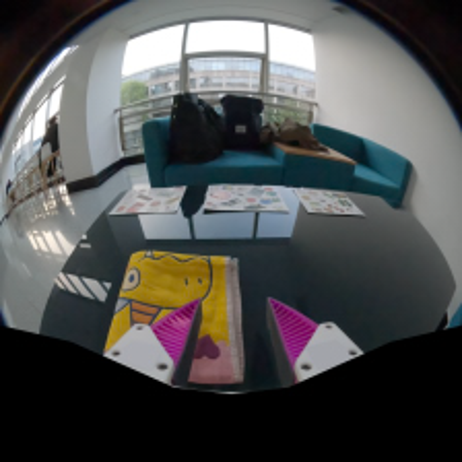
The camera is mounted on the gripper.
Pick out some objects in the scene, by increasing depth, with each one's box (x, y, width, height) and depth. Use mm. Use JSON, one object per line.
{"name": "yellow folded towel", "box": [105, 252, 138, 132], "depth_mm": 216}
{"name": "white sticker sheet", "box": [109, 186, 77, 28], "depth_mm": 471}
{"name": "white sticker sheet", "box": [204, 184, 85, 28], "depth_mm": 476}
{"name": "white sticker sheet", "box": [293, 188, 72, 29], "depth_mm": 480}
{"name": "black backpack", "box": [169, 93, 54, 70], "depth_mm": 740}
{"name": "wooden side table", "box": [274, 142, 83, 50], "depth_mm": 818}
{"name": "brown bag", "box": [260, 118, 68, 33], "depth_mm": 828}
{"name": "black backpack", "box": [221, 95, 43, 56], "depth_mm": 1051}
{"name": "teal sofa", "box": [142, 118, 268, 88], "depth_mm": 1057}

